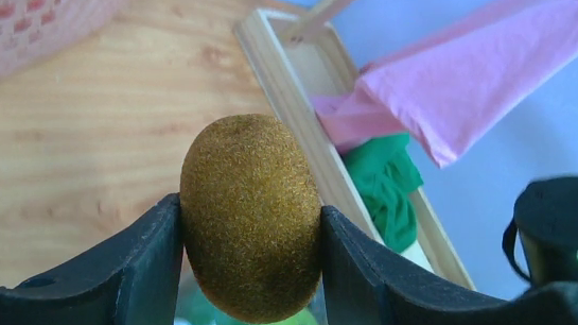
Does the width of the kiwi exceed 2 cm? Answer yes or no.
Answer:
Yes
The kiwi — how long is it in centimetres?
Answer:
6.6 cm
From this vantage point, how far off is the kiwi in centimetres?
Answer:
12.1 cm
